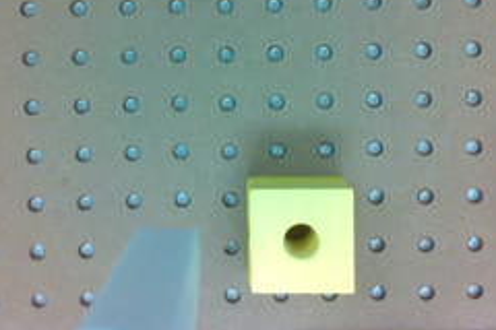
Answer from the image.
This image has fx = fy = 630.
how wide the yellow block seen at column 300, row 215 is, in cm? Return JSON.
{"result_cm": 4.9}
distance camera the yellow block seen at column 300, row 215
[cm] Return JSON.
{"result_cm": 30.0}
